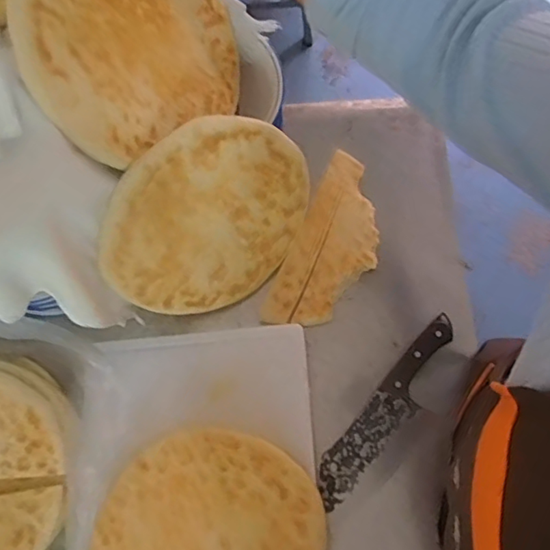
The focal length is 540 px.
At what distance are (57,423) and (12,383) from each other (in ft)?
0.22

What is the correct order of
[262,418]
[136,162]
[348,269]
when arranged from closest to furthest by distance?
1. [136,162]
2. [262,418]
3. [348,269]

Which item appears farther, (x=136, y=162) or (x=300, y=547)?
(x=300, y=547)

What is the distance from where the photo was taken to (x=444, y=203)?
724 millimetres

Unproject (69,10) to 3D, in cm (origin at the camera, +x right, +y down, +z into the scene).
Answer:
(-18.2, -23.8, 49.4)

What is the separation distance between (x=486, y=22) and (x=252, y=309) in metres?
0.49

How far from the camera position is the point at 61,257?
54.0cm

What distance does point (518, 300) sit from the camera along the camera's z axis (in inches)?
26.92

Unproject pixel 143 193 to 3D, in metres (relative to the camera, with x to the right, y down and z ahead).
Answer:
(-0.133, -0.086, 0.569)

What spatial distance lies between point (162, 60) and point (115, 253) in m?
0.21

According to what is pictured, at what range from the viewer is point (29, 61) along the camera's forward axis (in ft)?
1.57

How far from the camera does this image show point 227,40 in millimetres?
626

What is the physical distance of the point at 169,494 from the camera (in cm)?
65.1

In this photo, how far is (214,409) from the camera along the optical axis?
2.176 ft

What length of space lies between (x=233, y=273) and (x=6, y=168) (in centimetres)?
28.8

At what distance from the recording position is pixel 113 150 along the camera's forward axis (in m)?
0.54

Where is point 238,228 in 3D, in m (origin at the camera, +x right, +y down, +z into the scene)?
(-0.043, -0.058, 0.665)

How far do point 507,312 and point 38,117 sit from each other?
584mm

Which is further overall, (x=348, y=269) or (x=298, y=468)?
(x=348, y=269)

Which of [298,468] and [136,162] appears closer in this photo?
[136,162]

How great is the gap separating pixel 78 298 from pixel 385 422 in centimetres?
38.7

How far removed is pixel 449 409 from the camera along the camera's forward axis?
687 millimetres

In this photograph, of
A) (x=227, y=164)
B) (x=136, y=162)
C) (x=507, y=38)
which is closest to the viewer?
(x=507, y=38)
